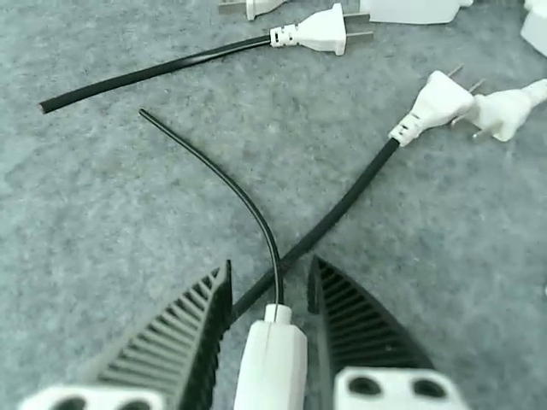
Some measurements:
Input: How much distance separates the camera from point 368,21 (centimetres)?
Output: Approximately 21.0 cm.
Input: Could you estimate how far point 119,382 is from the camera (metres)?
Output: Estimated at 0.077 m.
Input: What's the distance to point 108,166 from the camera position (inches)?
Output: I'd say 7.8 in.
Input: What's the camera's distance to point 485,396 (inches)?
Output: About 5.9 in.
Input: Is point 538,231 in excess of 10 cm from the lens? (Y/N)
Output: Y
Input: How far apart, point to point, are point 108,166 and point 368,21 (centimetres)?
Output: The distance is about 15.8 cm.
